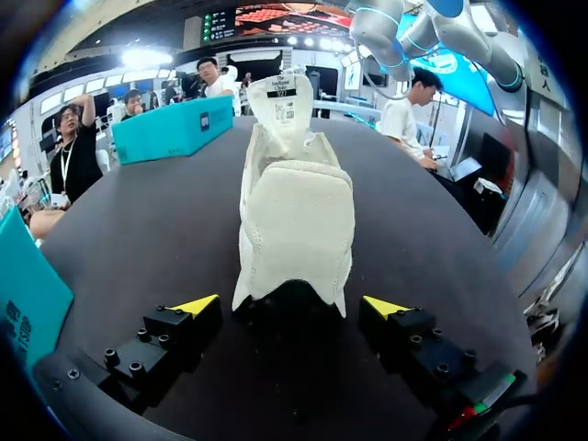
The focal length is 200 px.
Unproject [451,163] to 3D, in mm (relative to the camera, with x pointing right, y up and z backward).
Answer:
(1475, 572, -1276)

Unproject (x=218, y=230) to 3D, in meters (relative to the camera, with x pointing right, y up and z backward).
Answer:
(-0.089, -0.006, -0.223)

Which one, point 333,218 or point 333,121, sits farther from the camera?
point 333,121

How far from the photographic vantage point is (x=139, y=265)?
16.9 centimetres

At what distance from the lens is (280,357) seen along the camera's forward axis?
12.0 cm

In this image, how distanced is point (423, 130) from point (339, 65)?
14.367 feet

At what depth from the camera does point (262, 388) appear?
0.100m

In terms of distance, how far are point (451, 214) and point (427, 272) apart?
0.192 m

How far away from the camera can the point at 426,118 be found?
7.844ft

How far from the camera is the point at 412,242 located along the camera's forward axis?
0.221 metres

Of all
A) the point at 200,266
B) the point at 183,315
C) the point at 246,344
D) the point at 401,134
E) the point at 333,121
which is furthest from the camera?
the point at 401,134

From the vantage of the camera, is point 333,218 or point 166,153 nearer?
point 333,218

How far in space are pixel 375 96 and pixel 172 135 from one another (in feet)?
16.804

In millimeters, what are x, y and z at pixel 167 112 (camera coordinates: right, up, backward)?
(-301, 272, -340)

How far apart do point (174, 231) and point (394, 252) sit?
0.274m

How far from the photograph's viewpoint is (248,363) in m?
0.115

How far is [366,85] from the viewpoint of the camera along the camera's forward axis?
4.014 m

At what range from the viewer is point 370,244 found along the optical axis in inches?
8.49

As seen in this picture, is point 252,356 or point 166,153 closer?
point 252,356

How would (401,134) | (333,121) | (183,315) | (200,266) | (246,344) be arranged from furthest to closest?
(401,134) → (333,121) → (200,266) → (246,344) → (183,315)

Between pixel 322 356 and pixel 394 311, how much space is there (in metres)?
0.080

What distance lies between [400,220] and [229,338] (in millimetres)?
261

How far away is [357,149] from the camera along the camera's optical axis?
1.645ft
